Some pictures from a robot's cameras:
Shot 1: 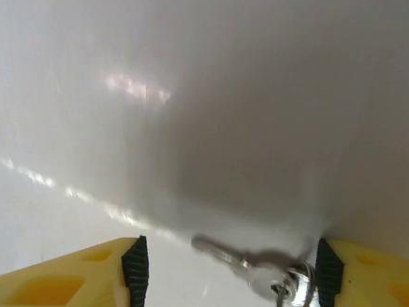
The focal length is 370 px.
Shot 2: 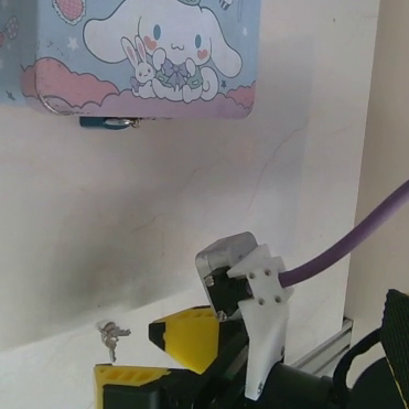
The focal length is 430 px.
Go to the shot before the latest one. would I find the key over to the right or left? right
